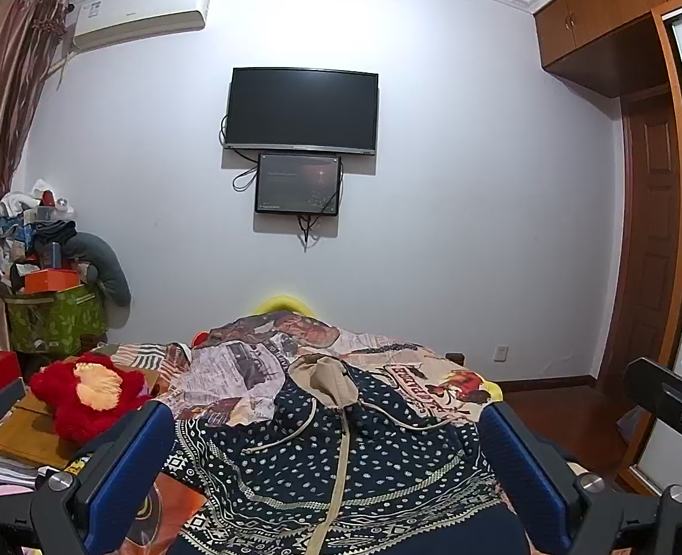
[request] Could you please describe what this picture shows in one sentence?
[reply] A dark blue patterned hooded jacket is spread out in a bedroom between two blue-padded grippers, with two screens mounted on the pale wall behind it.
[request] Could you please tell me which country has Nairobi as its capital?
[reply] Kenya
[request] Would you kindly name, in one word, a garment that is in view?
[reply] Jacket
[request] Depth to the bed at (418, 375), please.
[reply] 0.86 m
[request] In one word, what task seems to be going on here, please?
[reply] Folding
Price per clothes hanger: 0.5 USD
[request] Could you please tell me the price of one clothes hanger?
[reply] 0.5 USD
